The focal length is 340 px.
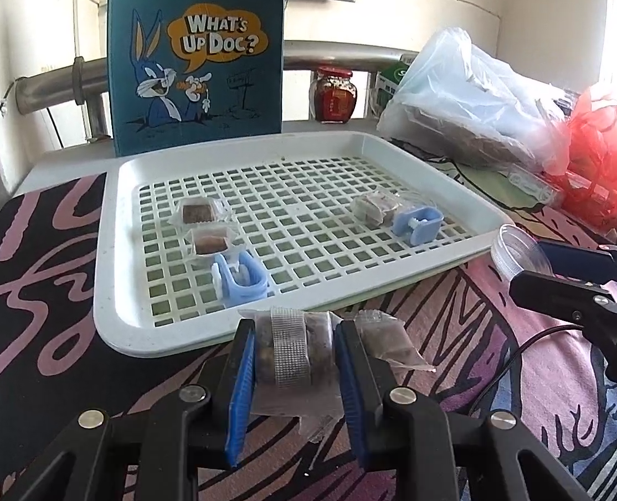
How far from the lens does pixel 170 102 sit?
1.380 feet

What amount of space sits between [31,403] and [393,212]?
11.42 inches

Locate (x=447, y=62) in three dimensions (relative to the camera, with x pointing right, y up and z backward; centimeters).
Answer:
(21.0, 27.7, -42.0)

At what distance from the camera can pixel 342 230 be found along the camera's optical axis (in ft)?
0.890

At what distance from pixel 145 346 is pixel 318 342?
0.264 ft

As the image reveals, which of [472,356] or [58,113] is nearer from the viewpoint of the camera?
[472,356]

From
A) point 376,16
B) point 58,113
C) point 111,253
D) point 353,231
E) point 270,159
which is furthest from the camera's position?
point 376,16

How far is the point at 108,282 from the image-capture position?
16.6cm

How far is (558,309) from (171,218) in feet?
0.907

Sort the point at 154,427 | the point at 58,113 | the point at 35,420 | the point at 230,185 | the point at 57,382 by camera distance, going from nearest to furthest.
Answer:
the point at 154,427 < the point at 35,420 < the point at 57,382 < the point at 230,185 < the point at 58,113

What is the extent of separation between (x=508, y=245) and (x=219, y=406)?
0.523 ft

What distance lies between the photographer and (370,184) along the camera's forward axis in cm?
34.8

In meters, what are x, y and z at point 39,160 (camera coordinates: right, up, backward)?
(-0.433, 0.142, -0.407)

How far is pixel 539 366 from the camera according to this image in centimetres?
17.9

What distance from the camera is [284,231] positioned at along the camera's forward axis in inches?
10.47

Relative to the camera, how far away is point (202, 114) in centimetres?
45.0

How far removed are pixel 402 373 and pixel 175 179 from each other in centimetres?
28.2

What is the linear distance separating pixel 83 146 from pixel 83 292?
374 millimetres

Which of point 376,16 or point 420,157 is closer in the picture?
point 420,157

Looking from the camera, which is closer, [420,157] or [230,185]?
[230,185]

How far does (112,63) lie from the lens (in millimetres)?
345

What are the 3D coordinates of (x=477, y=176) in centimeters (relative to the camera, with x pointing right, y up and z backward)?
(23.7, 10.1, -42.5)

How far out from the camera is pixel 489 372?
179mm
